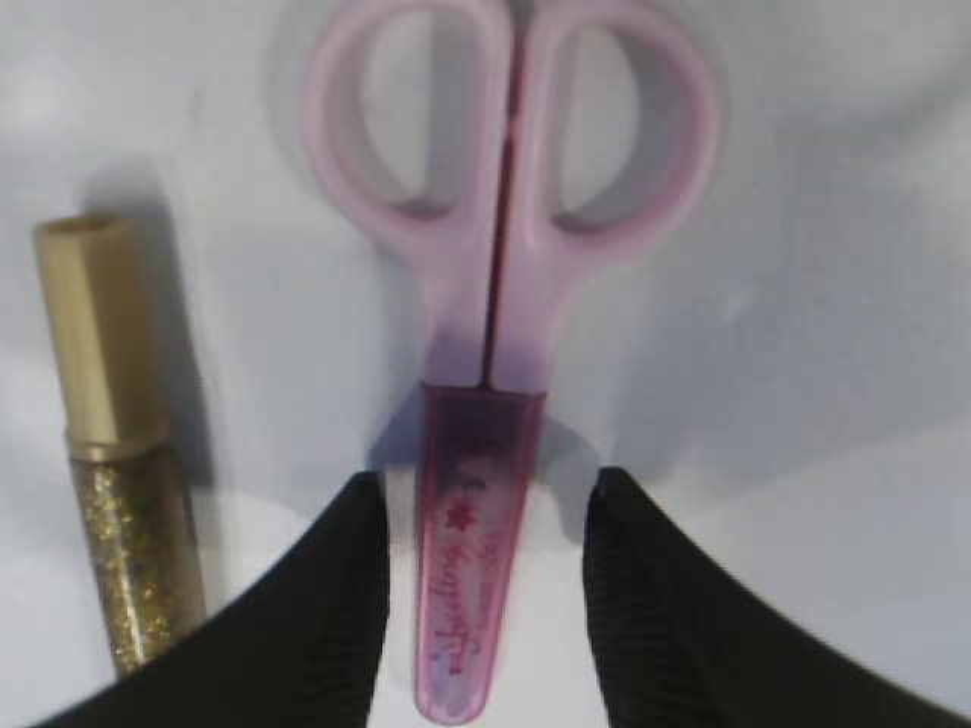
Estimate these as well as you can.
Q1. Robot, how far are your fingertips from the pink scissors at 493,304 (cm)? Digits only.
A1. 3

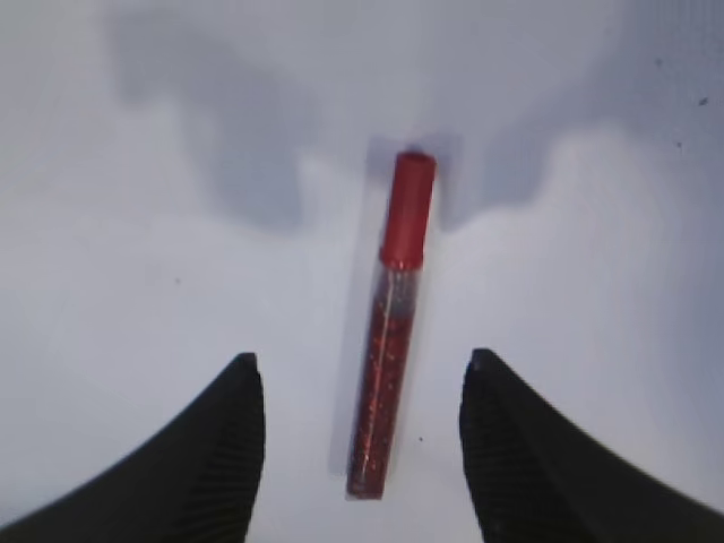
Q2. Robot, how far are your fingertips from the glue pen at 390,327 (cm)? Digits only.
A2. 5

